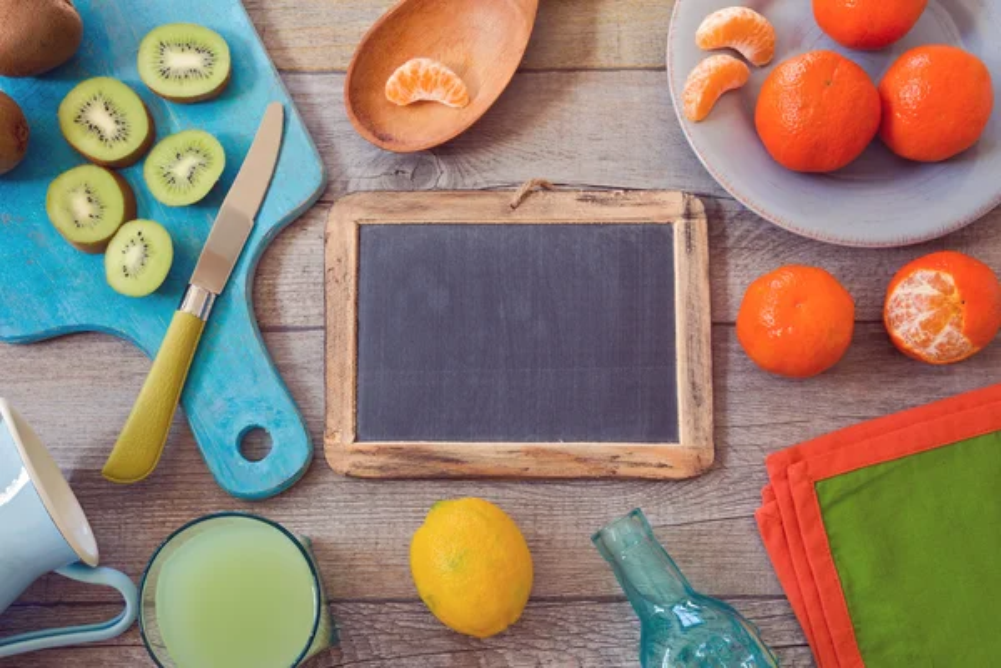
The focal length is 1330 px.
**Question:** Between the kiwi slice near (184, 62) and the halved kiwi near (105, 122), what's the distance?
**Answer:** About 53 millimetres

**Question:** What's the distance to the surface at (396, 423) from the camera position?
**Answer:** About 705 millimetres

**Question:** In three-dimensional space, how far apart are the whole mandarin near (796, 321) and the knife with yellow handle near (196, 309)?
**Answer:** About 311 millimetres

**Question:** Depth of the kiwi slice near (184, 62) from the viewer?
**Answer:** About 715 millimetres

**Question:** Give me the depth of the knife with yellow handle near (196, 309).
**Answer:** About 699 millimetres

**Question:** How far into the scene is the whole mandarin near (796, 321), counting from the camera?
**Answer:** About 669 millimetres

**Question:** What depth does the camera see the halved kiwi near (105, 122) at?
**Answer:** About 708 millimetres

